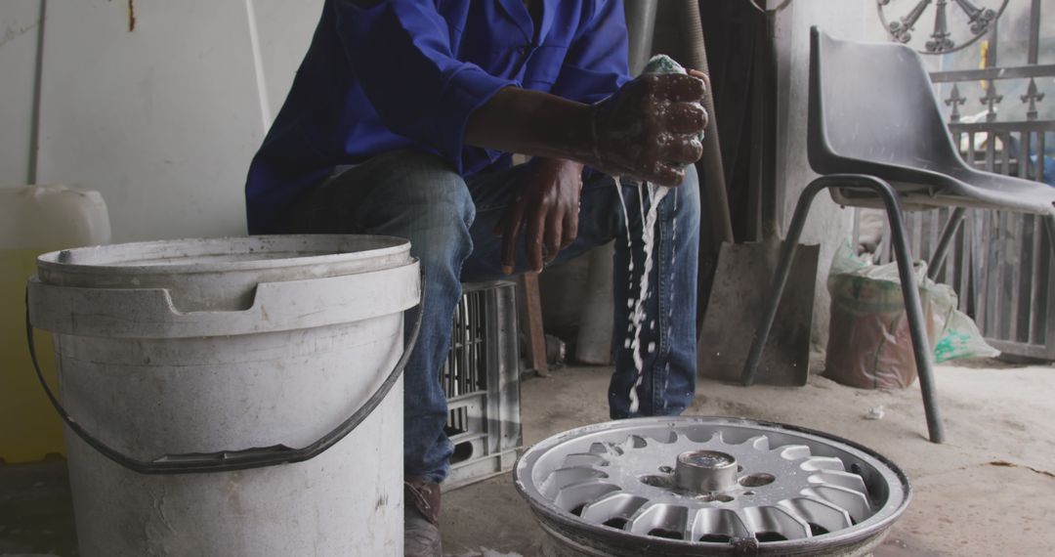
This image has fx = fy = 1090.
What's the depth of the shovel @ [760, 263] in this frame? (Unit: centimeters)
213.8cm

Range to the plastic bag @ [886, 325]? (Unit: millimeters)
2043mm

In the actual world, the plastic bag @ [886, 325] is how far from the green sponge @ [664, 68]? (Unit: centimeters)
108.5cm

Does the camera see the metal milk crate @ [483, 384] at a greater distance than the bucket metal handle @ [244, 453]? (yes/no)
yes

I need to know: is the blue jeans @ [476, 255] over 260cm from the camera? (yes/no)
no

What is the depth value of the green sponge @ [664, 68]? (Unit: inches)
45.2in

